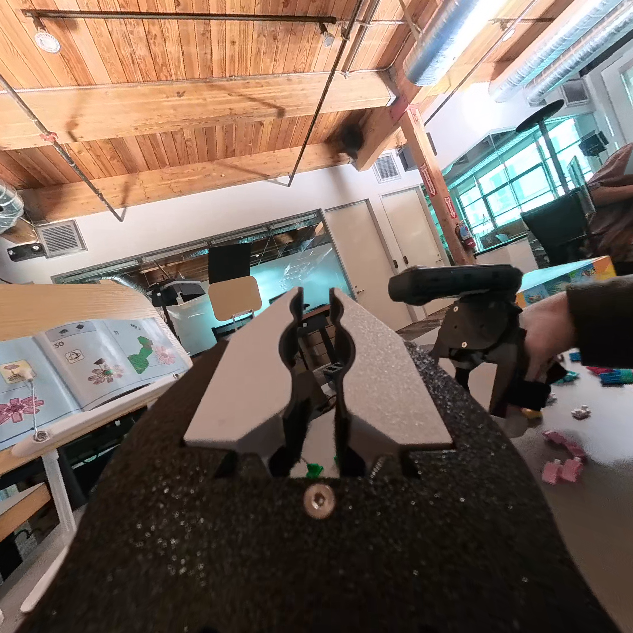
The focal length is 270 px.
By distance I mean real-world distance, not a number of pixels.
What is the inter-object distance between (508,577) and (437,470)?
0.02 metres

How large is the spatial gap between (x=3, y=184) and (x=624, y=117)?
347.49 inches

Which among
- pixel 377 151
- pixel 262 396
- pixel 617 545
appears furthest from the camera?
pixel 377 151

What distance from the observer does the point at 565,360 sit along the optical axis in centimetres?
35.6

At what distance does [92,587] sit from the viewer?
0.04m

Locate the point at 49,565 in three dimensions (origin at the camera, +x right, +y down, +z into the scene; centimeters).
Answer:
(-34.9, 32.6, 34.7)

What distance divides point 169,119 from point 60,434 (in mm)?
3219

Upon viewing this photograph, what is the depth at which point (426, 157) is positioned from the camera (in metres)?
3.53

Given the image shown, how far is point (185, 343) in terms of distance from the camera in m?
3.63

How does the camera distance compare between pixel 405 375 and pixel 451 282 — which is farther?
pixel 451 282

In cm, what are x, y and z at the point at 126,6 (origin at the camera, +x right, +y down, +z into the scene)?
(-138.7, -226.3, 193.8)

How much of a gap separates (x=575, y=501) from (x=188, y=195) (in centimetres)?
449.7

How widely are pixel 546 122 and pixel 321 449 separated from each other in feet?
23.45

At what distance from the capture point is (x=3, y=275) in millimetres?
3024

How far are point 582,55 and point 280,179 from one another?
4497 mm

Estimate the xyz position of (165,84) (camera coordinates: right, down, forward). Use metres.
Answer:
(-1.447, -2.228, 2.548)

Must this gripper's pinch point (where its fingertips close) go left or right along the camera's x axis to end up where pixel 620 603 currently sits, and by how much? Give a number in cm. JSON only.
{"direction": "right", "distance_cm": 14.5}

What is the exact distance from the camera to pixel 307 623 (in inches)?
1.46

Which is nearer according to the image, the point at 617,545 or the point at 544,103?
the point at 617,545

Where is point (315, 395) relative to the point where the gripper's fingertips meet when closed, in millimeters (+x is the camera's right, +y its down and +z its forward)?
(-4, 192, 444)

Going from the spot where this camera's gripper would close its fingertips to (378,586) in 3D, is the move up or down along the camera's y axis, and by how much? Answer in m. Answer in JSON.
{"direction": "down", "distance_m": 0.056}

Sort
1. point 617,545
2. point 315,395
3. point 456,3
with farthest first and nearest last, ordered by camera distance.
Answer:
point 456,3 > point 315,395 > point 617,545

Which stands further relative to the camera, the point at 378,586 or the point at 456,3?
the point at 456,3

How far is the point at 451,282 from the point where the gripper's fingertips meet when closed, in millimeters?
135

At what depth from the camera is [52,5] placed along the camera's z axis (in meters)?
1.79

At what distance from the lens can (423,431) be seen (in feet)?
0.22

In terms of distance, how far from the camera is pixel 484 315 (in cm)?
23.7
